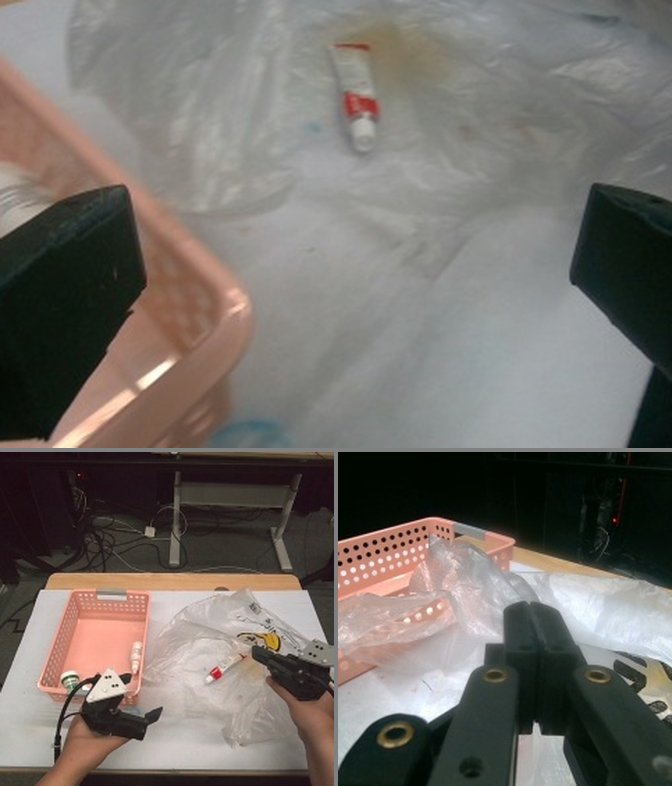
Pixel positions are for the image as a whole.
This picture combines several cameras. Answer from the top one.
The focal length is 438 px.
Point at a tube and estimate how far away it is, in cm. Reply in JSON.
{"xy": [357, 85], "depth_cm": 29.8}
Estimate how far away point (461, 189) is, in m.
0.263
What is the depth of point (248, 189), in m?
0.245
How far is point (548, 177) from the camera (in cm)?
27.9
